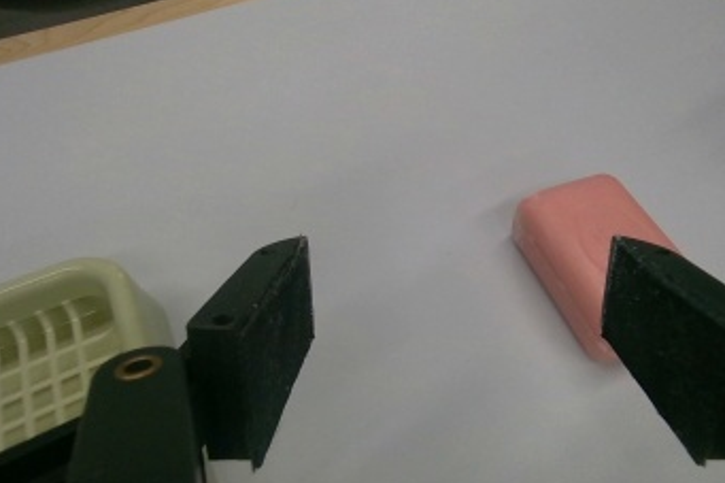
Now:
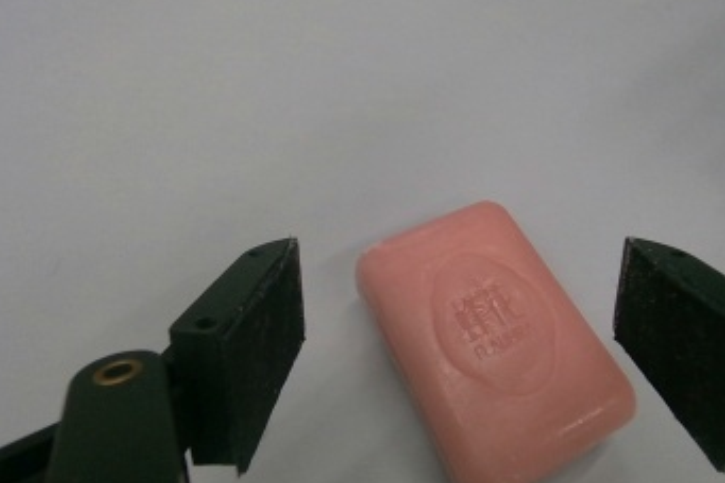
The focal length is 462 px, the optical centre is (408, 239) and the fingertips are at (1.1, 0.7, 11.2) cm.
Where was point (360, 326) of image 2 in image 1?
[510, 254]
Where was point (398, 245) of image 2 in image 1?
[548, 195]
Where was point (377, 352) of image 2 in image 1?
[523, 272]
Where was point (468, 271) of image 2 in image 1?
[597, 214]
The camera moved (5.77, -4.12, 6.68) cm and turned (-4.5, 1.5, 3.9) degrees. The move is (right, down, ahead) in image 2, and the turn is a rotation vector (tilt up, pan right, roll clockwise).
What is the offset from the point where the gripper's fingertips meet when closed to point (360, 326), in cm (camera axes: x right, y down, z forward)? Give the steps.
In image 1: (510, 254)
Lens distortion: small
With the camera's turn undone = (510, 254) rotated by (4.5, -1.5, -3.9) degrees = (497, 211)
Disparity in x = 497 - 360 = 137 px
Pixels from centre = 497 - 408 = 89 px
Depth = (focal length * move right - pixels from centre * move ahead) / disparity = (462 * 5.77 - 89 * 6.68) / 137 = (2665.74 - 594.52) / 137 = 2071.22 / 137 = 15.1 cm
Right of the camera = (x - centre x) * depth / focal length = (360 - 408) * 15.1 / 462 = -1.6 cm
Down from the camera = (y - centre y) * depth / focal length = (326 - 239) * 15.1 / 462 = 2.8 cm
Offset = (right, down, depth) - fingertips = (-1.6, 2.8, 15.1) - (1.1, 0.7, 11.2) = (-2.7, 2.1, 3.9) cm
Would closing now pinch that exact spot? no
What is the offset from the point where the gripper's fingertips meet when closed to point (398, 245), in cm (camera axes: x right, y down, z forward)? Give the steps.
In image 1: (548, 195)
Lens distortion: small
With the camera's turn undone = (548, 195) rotated by (4.5, -1.5, -3.9) degrees = (532, 149)
Disparity in x = 532 - 398 = 134 px
Pixels from centre = 532 - 408 = 124 px
Depth = (focal length * move right - pixels from centre * move ahead) / disparity = (462 * 5.77 - 124 * 6.68) / 134 = (2665.74 - 828.32) / 134 = 1837.42 / 134 = 13.7 cm
Right of the camera = (x - centre x) * depth / focal length = (398 - 408) * 13.7 / 462 = -0.3 cm
Down from the camera = (y - centre y) * depth / focal length = (245 - 239) * 13.7 / 462 = 0.2 cm
Offset = (right, down, depth) - fingertips = (-0.3, 0.2, 13.7) - (1.1, 0.7, 11.2) = (-1.4, -0.5, 2.5) cm
Would closing now pinch that exact spot? no
